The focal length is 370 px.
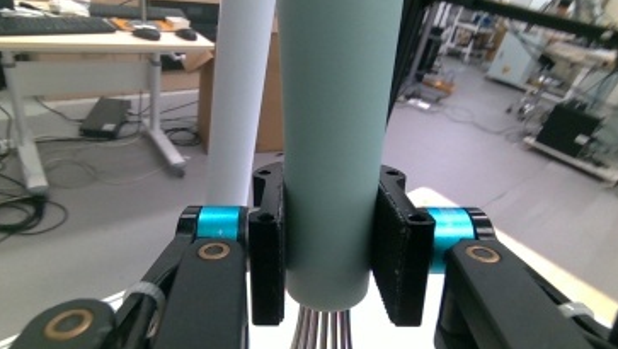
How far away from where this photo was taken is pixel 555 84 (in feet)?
12.756

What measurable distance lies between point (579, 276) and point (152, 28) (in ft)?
7.028

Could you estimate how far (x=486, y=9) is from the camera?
1.239 meters

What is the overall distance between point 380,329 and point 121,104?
2219 millimetres

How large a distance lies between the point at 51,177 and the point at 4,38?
2.134 feet

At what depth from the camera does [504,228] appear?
1.946 meters

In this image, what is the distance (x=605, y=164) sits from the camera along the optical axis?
292.3cm

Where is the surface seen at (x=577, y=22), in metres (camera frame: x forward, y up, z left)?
(1.077, 0.427, -0.754)

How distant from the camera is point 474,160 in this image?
103.98 inches

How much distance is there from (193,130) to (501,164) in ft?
6.962

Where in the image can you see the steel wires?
[320, 348]

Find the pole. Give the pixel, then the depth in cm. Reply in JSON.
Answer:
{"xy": [239, 82], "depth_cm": 13.5}

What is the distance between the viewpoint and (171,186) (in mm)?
1665

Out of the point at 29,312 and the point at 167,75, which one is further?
the point at 167,75

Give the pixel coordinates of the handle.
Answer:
(337, 133)

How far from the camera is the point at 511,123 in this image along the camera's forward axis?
11.809 ft

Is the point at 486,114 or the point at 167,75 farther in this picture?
the point at 486,114

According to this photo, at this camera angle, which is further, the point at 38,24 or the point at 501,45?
the point at 501,45

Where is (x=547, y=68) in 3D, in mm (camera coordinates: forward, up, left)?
(4187, 1162, -2612)

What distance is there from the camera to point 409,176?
7.370ft
